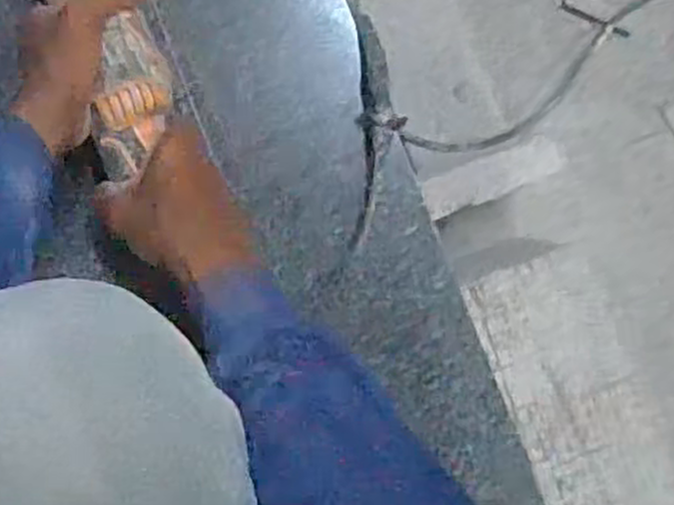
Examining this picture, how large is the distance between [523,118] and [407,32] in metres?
0.132

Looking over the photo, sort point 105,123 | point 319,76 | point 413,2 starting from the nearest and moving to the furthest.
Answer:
point 105,123 < point 319,76 < point 413,2

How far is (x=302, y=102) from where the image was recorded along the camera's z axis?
23.92 inches

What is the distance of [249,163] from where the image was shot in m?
0.611

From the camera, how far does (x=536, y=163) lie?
0.668 meters

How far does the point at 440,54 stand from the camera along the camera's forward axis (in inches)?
29.90

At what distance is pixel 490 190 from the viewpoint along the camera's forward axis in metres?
0.673

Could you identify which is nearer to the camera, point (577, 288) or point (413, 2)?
point (577, 288)

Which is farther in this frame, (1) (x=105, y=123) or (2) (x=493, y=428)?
(2) (x=493, y=428)

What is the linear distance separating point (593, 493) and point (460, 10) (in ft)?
1.391

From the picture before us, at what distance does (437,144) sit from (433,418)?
254mm

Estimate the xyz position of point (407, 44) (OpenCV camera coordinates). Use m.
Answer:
(0.064, -0.195, 0.757)

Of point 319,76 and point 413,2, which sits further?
point 413,2

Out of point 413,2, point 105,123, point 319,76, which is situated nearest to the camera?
point 105,123

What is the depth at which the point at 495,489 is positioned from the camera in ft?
2.115

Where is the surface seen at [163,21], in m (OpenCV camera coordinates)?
(-0.133, -0.179, 0.592)

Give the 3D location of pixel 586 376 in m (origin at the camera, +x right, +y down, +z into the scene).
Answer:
(0.184, 0.092, 0.668)

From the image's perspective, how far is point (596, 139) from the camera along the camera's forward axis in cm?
78.4

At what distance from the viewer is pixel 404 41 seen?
757 mm

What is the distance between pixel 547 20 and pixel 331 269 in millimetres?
340

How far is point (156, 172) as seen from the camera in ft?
1.632

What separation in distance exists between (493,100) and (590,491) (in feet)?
1.109

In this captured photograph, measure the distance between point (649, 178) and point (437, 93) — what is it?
0.675 feet
